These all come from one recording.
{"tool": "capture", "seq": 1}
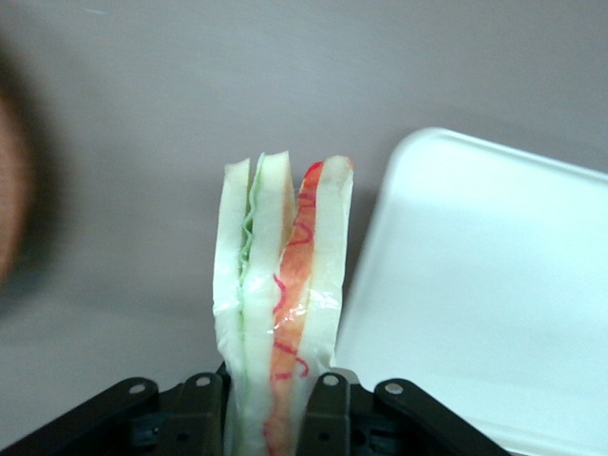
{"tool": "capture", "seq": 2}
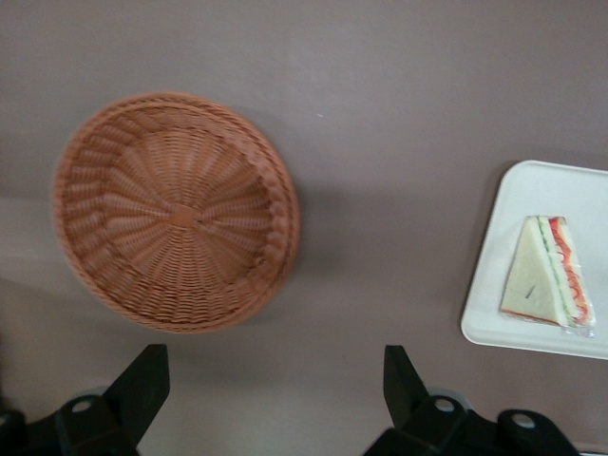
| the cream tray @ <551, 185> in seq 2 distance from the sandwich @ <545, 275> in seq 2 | 4.8 in |
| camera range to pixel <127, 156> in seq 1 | 11.6 in |
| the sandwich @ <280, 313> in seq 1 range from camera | 4.8 in |
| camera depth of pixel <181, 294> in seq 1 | 12.9 in |
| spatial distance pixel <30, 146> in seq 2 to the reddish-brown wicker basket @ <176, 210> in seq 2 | 7.9 in |
